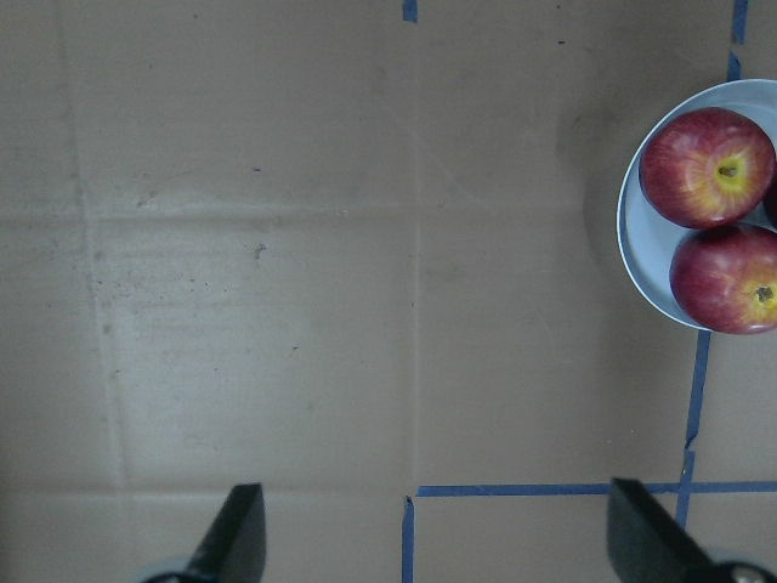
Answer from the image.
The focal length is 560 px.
- Please state the horizontal and vertical adjustment that aligns the gripper's axis with the apple at pixel (708, 163). Roughly is fine. Reply in plain English.
- Needs 19 cm to the right and 12 cm up to point at the apple at pixel (708, 163).
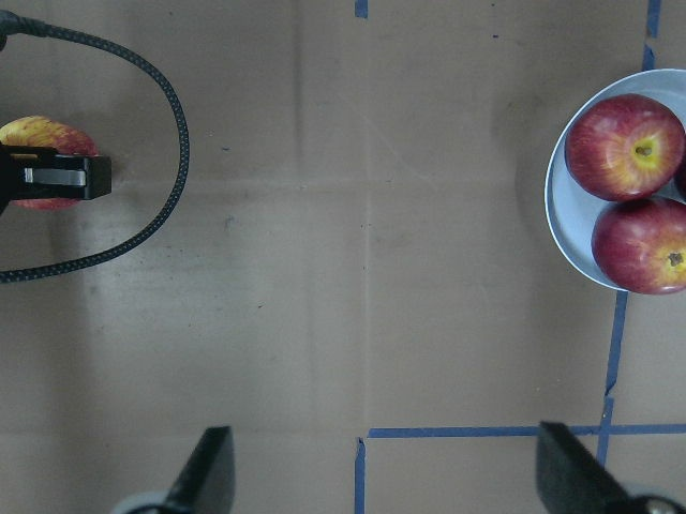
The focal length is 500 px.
- Please state the horizontal and vertical adjustment that aligns the gripper's axis with the apple at pixel (625, 147). Roughly is fine. Reply in plain English.
- Needs 19 cm to the right and 12 cm up to point at the apple at pixel (625, 147).
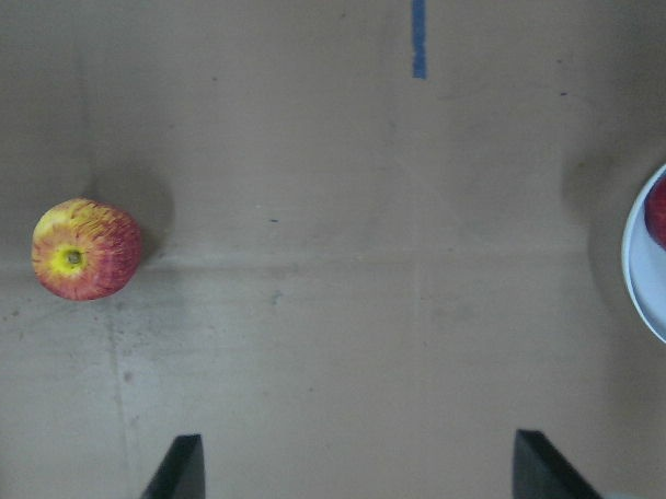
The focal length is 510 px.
- Please state the horizontal and vertical adjustment that aligns the gripper's axis with the apple at pixel (85, 252). Roughly is fine. Reply in plain English.
- Needs 17 cm to the left and 5 cm up to point at the apple at pixel (85, 252).
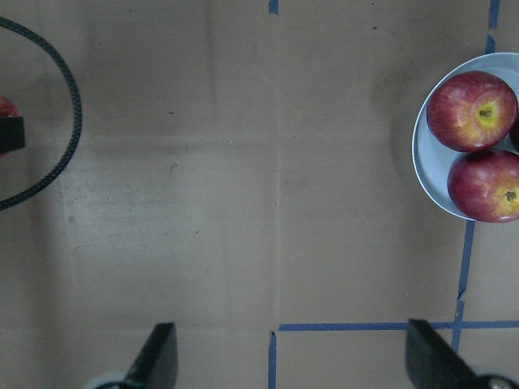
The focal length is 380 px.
- Please state the horizontal and vertical adjustment that aligns the gripper's axis with the apple at pixel (473, 109). Roughly is fine. Reply in plain English.
- Needs 19 cm to the right and 12 cm up to point at the apple at pixel (473, 109).
